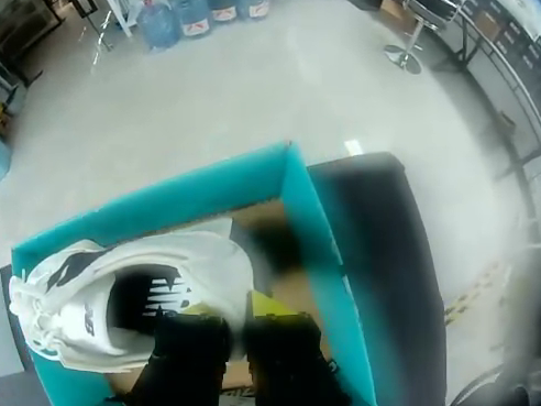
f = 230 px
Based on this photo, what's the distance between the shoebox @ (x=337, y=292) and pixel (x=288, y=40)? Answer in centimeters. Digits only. 189
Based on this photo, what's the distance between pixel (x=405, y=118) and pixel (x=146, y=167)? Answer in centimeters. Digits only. 171
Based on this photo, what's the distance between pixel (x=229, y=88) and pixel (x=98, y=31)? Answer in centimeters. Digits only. 226
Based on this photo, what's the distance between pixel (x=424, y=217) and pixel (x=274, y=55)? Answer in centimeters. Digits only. 147
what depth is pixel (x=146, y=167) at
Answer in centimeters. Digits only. 120
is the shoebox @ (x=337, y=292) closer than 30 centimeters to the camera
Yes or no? yes
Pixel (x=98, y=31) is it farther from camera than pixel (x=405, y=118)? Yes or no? yes
